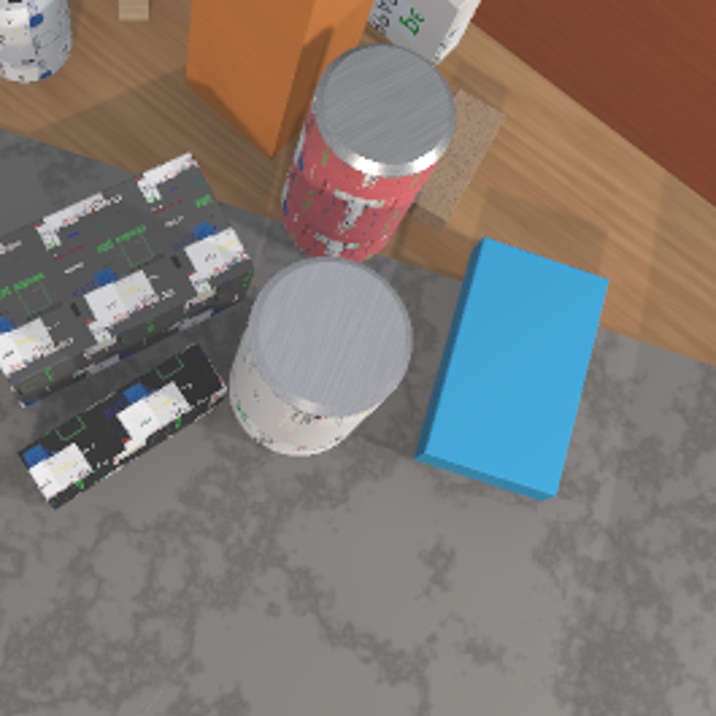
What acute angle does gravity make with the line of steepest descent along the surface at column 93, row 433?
90°
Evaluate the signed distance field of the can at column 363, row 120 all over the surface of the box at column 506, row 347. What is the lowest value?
47 millimetres
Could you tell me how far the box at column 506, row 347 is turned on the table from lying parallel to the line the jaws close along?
72°
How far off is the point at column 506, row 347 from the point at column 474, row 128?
133 millimetres
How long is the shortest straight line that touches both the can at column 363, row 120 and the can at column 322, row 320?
37 millimetres
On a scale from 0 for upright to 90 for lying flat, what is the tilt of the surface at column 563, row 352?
90°
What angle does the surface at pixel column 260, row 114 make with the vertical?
0°
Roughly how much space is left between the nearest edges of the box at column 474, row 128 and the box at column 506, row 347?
21 millimetres
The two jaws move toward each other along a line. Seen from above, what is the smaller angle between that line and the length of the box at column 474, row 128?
59°
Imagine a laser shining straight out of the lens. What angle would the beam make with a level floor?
71°
